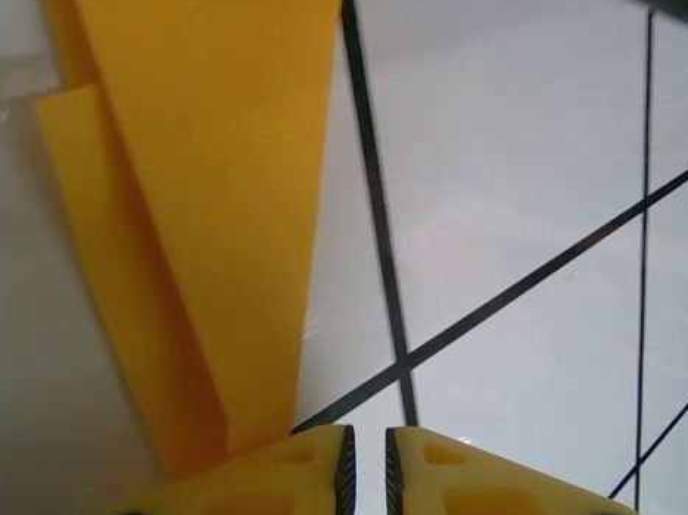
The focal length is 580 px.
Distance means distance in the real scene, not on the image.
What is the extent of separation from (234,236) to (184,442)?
0.103ft

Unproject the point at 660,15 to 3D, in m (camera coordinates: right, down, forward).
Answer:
(0.085, -0.065, 0.150)

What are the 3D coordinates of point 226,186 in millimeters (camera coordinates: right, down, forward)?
(-16, -10, 81)

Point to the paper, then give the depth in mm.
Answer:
(204, 105), 76 mm

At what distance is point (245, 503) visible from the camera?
0.236 ft

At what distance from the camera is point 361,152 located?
97 mm

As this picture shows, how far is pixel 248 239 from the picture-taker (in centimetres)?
8.5

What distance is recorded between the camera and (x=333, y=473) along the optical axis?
0.244 ft

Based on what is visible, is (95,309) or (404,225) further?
(404,225)

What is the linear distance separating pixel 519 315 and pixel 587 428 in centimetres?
6.2

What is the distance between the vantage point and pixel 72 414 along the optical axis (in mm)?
77

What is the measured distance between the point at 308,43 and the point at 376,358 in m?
0.058

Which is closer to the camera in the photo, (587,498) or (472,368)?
(587,498)

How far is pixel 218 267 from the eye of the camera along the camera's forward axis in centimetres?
8.3

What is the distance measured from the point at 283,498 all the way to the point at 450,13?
0.083 metres

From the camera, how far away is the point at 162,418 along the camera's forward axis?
84mm

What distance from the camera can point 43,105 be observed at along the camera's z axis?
6.6 centimetres

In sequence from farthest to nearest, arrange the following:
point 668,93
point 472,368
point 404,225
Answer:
1. point 668,93
2. point 472,368
3. point 404,225
